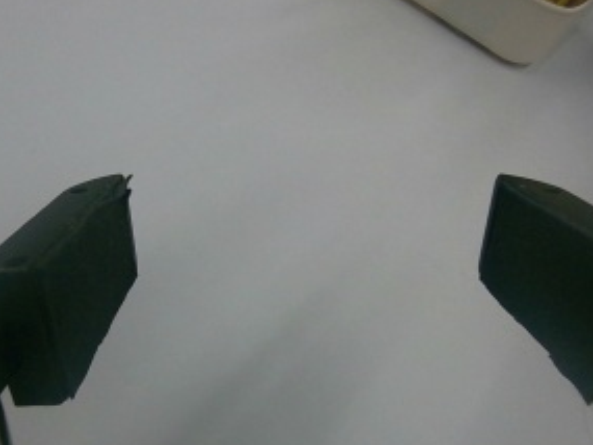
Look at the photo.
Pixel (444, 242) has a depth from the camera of 229 mm.
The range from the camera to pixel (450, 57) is 329 mm.
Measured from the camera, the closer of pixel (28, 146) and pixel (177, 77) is pixel (28, 146).
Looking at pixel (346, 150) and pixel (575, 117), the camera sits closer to pixel (346, 150).
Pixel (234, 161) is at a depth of 229 mm.
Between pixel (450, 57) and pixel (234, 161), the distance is 195 mm.
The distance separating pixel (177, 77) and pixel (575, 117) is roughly 269 mm.
